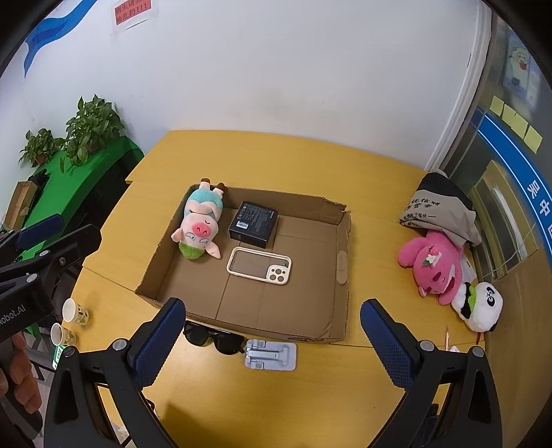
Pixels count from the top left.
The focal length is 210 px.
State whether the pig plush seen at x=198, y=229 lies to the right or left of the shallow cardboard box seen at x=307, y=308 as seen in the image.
left
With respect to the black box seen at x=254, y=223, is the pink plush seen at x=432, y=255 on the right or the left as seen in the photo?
right
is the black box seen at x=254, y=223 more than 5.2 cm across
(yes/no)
Yes.
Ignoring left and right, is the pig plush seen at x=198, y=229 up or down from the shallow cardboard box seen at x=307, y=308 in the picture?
up
